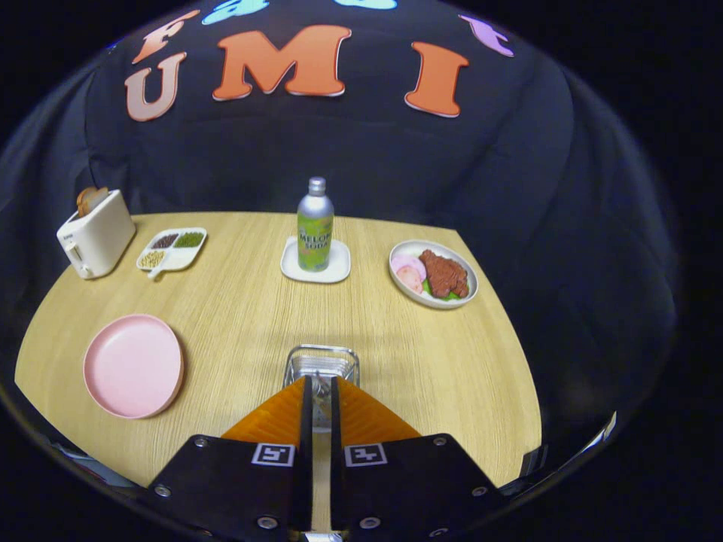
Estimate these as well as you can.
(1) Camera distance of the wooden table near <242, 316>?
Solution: 36.9 centimeters
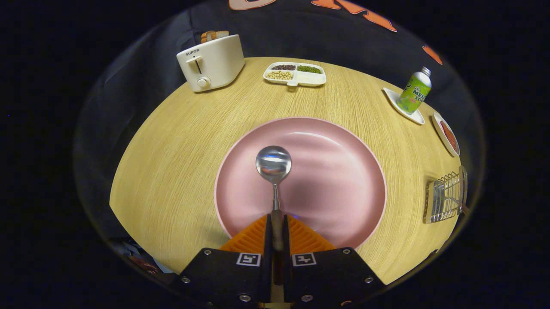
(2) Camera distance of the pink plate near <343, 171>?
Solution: 17.9 centimeters
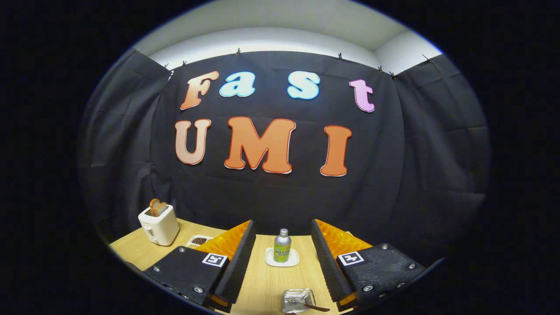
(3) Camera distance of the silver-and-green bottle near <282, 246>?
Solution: 41.1 centimeters
